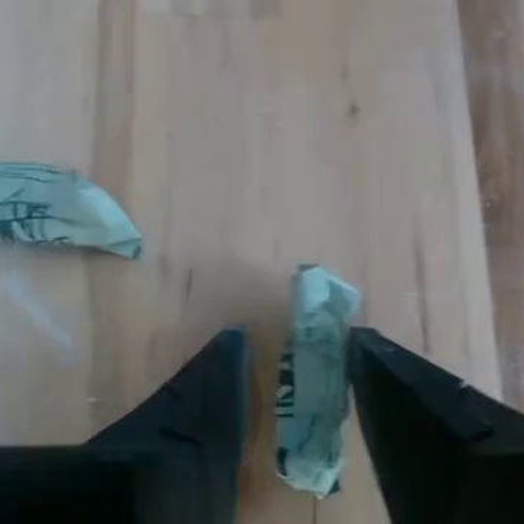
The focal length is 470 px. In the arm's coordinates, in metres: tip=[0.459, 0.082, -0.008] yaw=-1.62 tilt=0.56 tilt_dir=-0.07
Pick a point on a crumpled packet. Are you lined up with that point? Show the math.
Crumpled packet: at (313, 380)
Going straight down, the gripper lands at: (301, 344)
Offset right in the picture ≈ -0.001 m
Offset up in the picture ≈ -0.007 m
Picture right, in the arm's axes = (cos(yaw), sin(yaw)) = (cos(-1.62), sin(-1.62)) = (-0.049, -0.999)
Picture up, in the arm's axes = (-sin(yaw), cos(yaw)) = (0.999, -0.049)
Move = offset right × picture right + offset up × picture up = -0.001 × (-0.049, -0.999) + (-0.007) × (0.999, -0.049) = (-0.007, 0.001) m
Target = tip + move = (0.459, 0.082) + (-0.007, 0.001) = (0.452, 0.083) m
Distance to move = √((-0.007)² + 0.001²) = 0.007 m
Lined up (within 0.02 m)? 0.007 < 0.02, so yes
